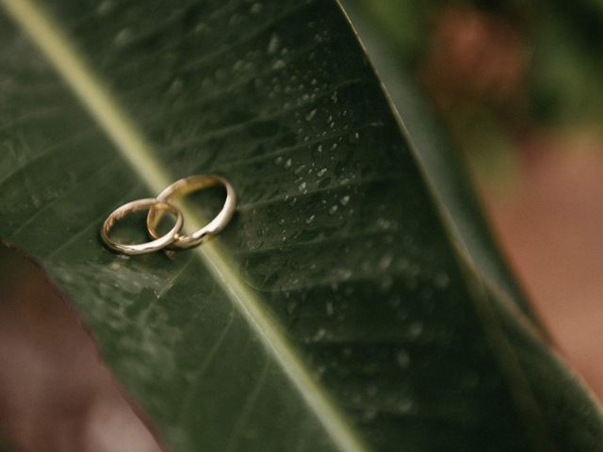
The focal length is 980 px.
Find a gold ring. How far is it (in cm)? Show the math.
Position in the image: (187, 189)
Edges: (149, 233), (234, 188)
Size in pixels = sqrt((234 - 149)^2 + (233 - 188)^2) = 96 px
Physical size: about 2.2 cm
Depth = focal length * physical size / size in pixels = 980 * 2.2 / 96 = 22.5 cm
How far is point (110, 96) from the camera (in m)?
0.234
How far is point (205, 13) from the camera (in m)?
0.233
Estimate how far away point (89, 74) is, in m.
0.235
